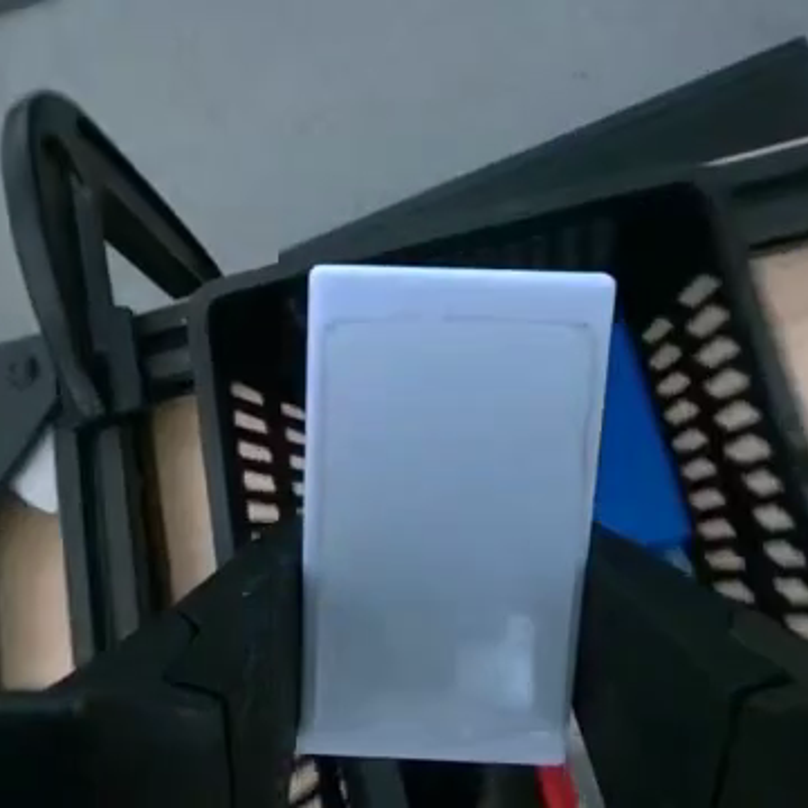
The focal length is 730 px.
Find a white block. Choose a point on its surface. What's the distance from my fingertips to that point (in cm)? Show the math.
Where the fingertips would meet: at (423, 539), depth ≈ 11.0 cm
White block: at (456, 351), depth ≈ 8.5 cm
Ahead = object depth − fingertip depth = 8.5 − 11.0 = -2.5 cm
Right of the fingertips ≈ 0.2 cm
Down from the fingertips ≈ -2.6 cm
Distance = √(ahead² + right² + down²) = √((-2.5)² + 0.2² + (-2.6)²) = 3.6 cm
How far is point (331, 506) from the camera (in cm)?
8.7
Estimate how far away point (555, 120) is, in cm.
108.3
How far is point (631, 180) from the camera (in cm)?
14.2
